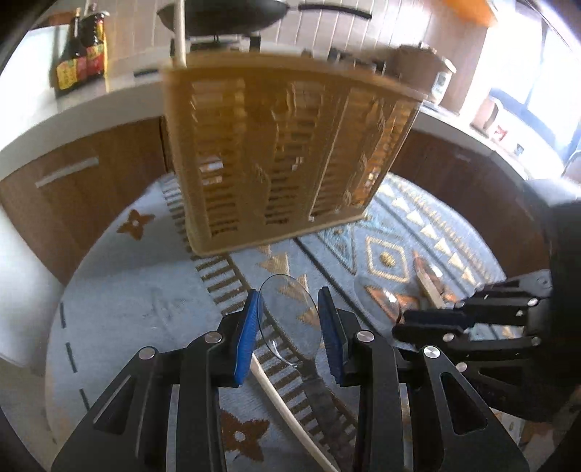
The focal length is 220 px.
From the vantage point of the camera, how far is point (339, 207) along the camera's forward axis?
0.654 ft

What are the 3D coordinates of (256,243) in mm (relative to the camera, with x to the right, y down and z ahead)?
(-28, 3, 186)

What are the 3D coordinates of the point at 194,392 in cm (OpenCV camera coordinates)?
(-2.7, 4.2, 4.7)

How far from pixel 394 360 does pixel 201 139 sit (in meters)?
0.13

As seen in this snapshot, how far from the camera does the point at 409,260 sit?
0.687ft

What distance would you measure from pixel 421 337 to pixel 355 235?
0.417 ft

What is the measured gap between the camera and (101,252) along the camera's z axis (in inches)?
5.97

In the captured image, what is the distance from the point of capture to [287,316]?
0.15 meters

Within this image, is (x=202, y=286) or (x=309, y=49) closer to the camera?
(x=202, y=286)

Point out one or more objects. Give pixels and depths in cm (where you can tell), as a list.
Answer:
- clear plastic spoon [286, 320]
- tan slotted utensil basket [286, 145]: 12.1 cm
- cream stick [279, 403]: 11.4 cm
- dark wok [225, 14]
- blue patterned cloth [127, 309]: 13.1 cm

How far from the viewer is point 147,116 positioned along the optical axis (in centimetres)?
20.1

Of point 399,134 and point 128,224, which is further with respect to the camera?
point 128,224

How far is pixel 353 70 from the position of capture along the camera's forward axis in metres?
0.09

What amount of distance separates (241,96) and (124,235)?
168mm

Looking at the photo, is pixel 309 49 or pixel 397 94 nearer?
pixel 397 94

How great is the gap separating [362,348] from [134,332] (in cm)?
15.1

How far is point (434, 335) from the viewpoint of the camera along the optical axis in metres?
0.10

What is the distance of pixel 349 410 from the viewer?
0.382 feet
